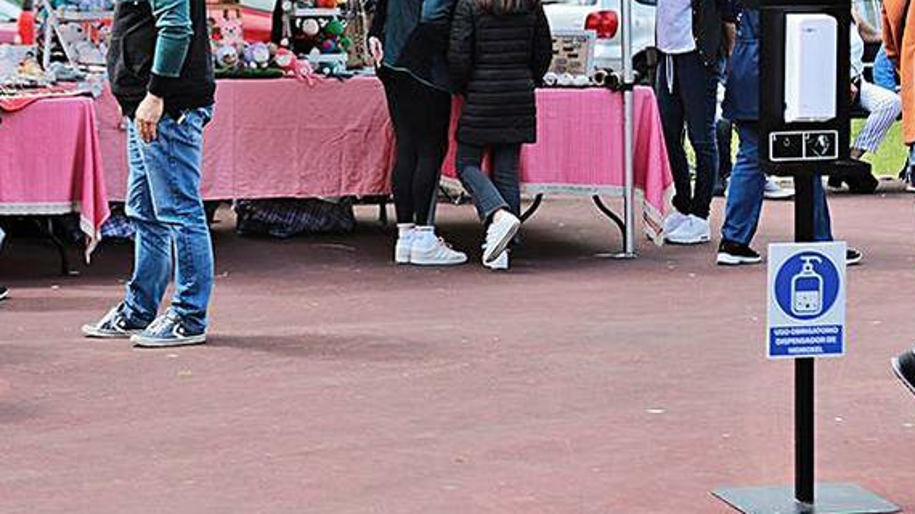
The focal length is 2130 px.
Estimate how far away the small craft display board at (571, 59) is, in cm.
1221.1
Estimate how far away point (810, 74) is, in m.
6.11
